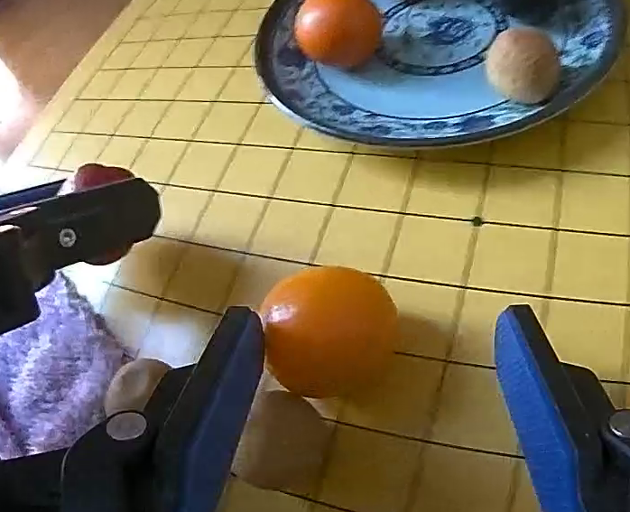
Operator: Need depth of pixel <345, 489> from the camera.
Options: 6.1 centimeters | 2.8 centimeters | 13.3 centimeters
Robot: 13.3 centimeters
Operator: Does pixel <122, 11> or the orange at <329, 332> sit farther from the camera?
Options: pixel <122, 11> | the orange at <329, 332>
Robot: pixel <122, 11>
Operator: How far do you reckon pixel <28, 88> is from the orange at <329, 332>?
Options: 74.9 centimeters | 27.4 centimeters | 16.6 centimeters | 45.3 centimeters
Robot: 27.4 centimeters
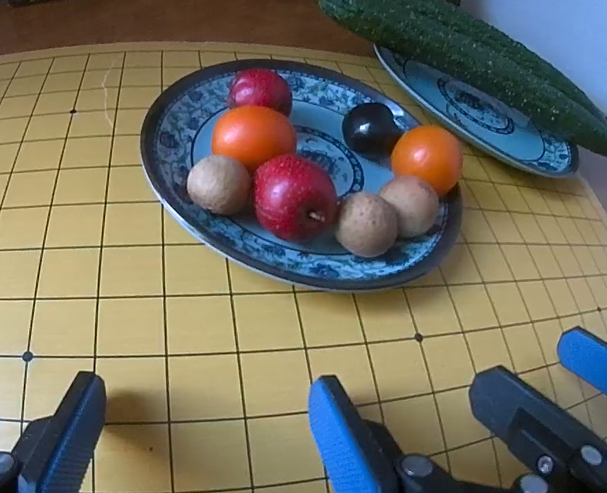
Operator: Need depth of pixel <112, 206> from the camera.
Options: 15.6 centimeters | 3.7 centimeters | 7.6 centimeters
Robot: 15.6 centimeters
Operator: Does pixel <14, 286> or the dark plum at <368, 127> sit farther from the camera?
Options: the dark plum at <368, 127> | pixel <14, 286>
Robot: the dark plum at <368, 127>
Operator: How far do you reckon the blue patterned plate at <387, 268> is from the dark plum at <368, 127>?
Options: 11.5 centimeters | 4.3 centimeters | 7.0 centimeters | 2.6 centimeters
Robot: 7.0 centimeters
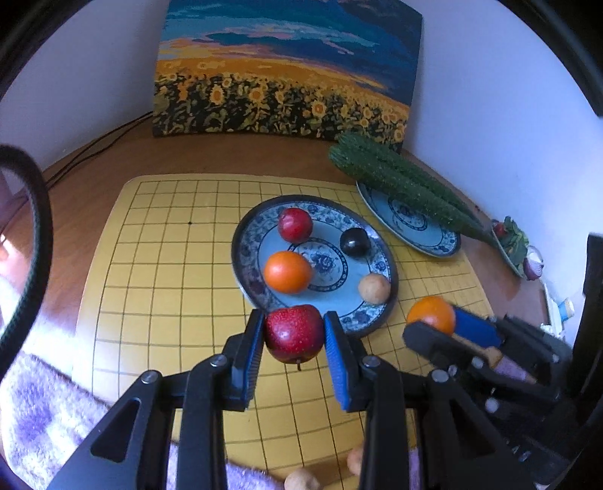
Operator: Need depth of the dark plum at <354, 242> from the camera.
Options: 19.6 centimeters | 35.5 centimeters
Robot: 19.6 centimeters
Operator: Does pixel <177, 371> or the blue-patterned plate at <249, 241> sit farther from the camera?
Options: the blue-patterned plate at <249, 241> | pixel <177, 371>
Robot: the blue-patterned plate at <249, 241>
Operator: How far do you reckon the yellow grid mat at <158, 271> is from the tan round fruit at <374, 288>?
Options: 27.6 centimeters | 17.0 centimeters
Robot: 17.0 centimeters
